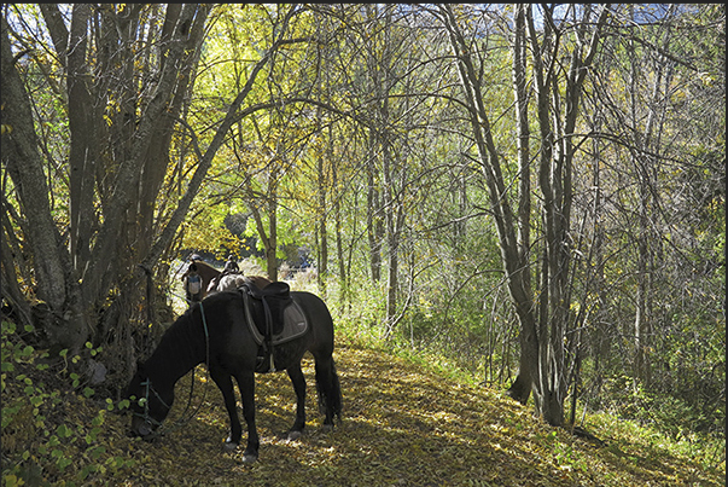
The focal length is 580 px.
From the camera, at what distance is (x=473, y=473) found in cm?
505

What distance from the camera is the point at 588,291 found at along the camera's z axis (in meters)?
5.49

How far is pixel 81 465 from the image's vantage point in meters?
4.12

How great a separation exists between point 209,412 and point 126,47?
377 cm

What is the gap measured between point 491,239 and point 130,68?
11.4 meters

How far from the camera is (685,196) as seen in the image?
5.83 metres

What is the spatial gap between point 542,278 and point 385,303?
6216mm

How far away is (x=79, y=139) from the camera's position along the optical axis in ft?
16.8

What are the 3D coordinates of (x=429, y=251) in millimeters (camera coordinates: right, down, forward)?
(1059, 137, 9383)

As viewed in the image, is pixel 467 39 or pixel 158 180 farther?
pixel 467 39

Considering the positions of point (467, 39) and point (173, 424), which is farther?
point (467, 39)

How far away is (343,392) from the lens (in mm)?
7613

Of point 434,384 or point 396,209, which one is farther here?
point 434,384

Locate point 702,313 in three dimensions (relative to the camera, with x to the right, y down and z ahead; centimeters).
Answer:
(416, 86, 711)

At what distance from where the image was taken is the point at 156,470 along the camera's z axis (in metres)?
4.58

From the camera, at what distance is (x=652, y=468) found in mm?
6918

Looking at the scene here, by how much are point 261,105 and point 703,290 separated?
15.0ft

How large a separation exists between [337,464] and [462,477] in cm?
109

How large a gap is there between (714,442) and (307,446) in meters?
7.09

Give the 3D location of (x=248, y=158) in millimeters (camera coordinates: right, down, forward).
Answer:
(-1851, -1350, 9227)

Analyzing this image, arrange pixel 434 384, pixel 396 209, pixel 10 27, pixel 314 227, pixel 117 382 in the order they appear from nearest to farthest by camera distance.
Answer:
pixel 10 27 → pixel 117 382 → pixel 396 209 → pixel 434 384 → pixel 314 227

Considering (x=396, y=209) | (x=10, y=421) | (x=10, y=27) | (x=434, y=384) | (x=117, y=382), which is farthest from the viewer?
(x=434, y=384)

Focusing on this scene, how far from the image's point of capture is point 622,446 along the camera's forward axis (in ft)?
24.9
